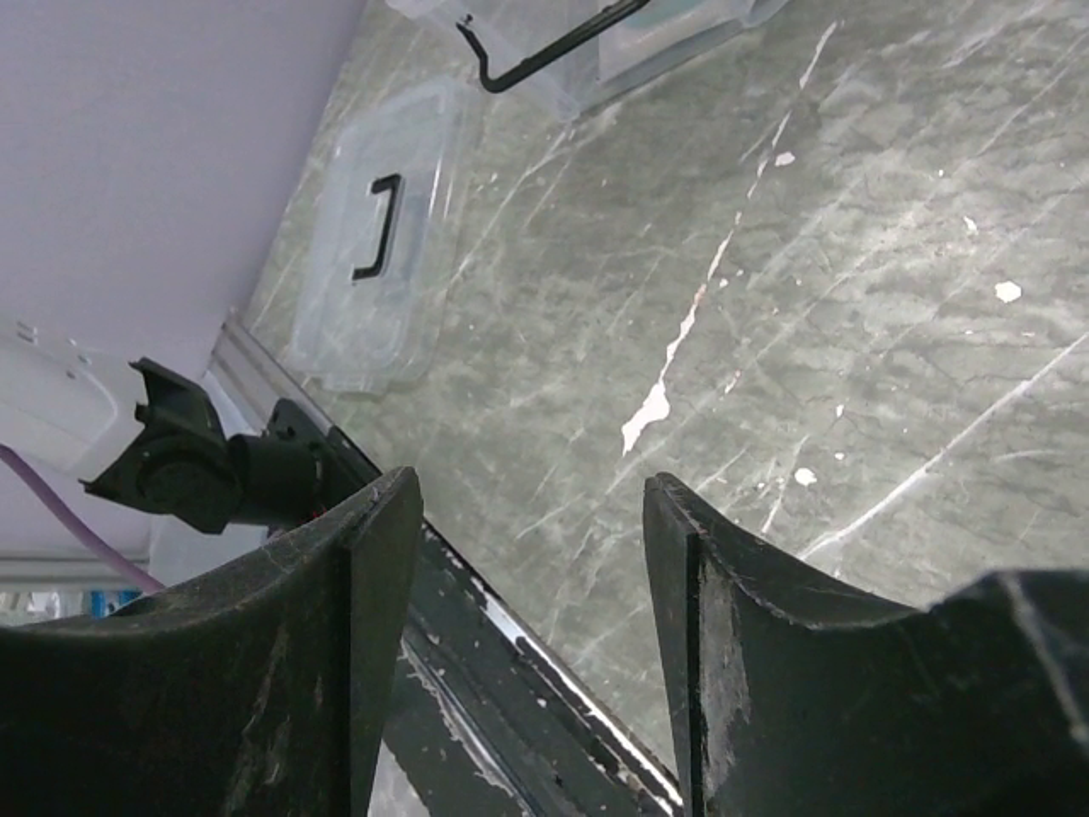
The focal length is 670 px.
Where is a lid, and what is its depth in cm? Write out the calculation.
Position in the image: (368, 314)
Endpoints: (352, 390), (419, 86)
Size in the image = √((419 − 352)² + (390 − 86)²) = 311 px
Real size ≈ 24.5 cm
Depth = focal length × real size ÷ size in the image = 670 × 24.5 ÷ 311 = 52.8 cm
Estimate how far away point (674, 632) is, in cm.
11.2
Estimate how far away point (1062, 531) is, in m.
0.204
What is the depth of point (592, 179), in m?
0.376
